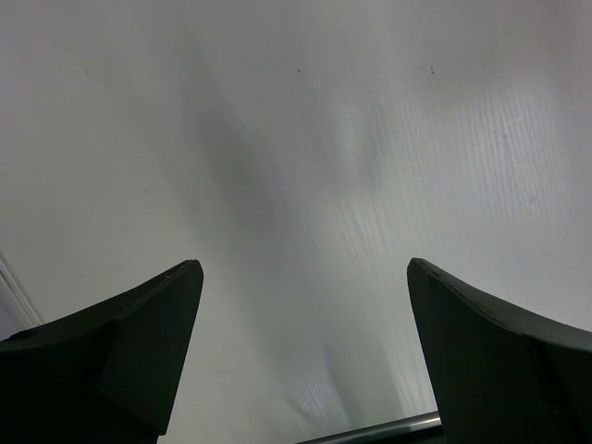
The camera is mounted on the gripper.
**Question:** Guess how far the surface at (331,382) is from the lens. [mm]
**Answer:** 308

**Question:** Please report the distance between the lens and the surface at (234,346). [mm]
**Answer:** 301

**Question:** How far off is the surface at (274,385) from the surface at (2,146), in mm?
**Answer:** 279

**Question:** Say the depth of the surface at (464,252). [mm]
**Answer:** 266

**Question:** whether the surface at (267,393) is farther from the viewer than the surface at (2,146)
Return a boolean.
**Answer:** true

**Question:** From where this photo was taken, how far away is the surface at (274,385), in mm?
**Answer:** 311

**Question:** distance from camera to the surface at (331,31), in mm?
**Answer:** 224

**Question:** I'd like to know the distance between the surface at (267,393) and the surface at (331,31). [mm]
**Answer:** 288

